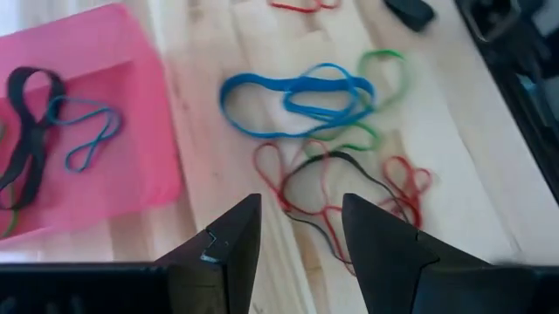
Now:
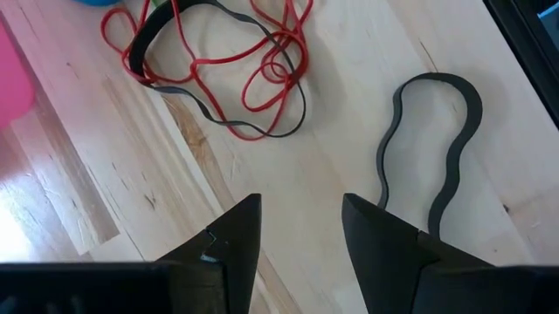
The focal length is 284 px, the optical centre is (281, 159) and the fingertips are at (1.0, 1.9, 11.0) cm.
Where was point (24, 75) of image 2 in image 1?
[176, 174]
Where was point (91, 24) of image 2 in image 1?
[245, 149]
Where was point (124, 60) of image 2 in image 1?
[269, 187]
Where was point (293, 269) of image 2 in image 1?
out of view
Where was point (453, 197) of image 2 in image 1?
out of view
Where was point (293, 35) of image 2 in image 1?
[411, 202]
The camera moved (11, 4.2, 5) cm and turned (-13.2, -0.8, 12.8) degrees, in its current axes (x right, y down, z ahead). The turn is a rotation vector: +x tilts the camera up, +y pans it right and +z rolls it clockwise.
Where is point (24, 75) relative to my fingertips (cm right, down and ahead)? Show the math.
In image 1: (176, 174)
Lens distortion: small
Corrected for the turn = (176, 174) rotated by (13.2, 0.8, -12.8) degrees = (179, 131)
Parallax in x = 179 − 24 = 155 px
Pixels from centre = 179 − 281 = -102 px
Depth = (focal length × move right − pixels from centre × move ahead) ÷ parallax = (284 × 11 − (-102) × 5) ÷ 155 = (3124 − (-510)) ÷ 155 = 3634 ÷ 155 = 23.4 cm
Right of the camera ≈ -21.5 cm
Down from the camera ≈ -7.0 cm
From the fingertips = (right, down, depth) − fingertips = (-21.5, -7.0, 23.4) − (1.0, 1.9, 11.0) = (-22.5, -8.9, 12.4) cm
Between the fingers? no
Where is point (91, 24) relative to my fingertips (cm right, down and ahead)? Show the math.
In image 1: (245, 149)
Lens distortion: small
Corrected for the turn = (245, 149) rotated by (13.2, 0.8, -12.8) degrees = (239, 91)
Parallax in x = 239 − 91 = 148 px
Pixels from centre = 239 − 281 = -42 px
Depth = (focal length × move right − pixels from centre × move ahead) ÷ parallax = (284 × 11 − (-42) × 5) ÷ 148 = (3124 − (-210)) ÷ 148 = 3334 ÷ 148 = 22.5 cm
Right of the camera ≈ -15.3 cm
Down from the camera ≈ -10.8 cm
From the fingertips = (right, down, depth) − fingertips = (-15.3, -10.8, 22.5) − (1.0, 1.9, 11.0) = (-16.3, -12.7, 11.5) cm
Between the fingers? no
